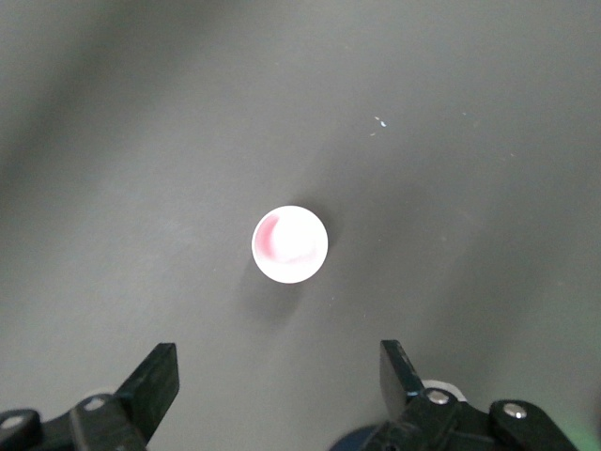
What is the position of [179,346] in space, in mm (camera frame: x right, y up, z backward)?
(-145, -137, -426)

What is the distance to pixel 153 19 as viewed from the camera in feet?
1.35

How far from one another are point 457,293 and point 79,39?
54.3cm

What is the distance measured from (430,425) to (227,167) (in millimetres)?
378

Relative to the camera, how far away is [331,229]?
0.45 meters

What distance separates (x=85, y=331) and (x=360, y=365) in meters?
0.33

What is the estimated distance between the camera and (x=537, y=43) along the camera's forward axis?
18.79 inches

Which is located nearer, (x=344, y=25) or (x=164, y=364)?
(x=164, y=364)

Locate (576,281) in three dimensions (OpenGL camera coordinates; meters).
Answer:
(0.376, -0.071, -0.497)

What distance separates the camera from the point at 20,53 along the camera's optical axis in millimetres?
394

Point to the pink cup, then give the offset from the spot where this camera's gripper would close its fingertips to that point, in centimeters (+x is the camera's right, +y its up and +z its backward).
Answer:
[289,244], offset (-0.5, 4.6, -23.6)

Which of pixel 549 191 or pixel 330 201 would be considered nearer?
pixel 330 201

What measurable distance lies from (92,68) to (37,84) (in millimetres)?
61

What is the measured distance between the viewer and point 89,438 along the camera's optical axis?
0.09 metres

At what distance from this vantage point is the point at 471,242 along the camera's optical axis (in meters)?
0.47

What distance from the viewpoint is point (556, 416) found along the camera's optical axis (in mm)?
500

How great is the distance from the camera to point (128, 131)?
41.1 cm

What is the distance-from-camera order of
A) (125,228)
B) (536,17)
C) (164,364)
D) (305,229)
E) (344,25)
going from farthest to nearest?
(536,17), (344,25), (125,228), (305,229), (164,364)
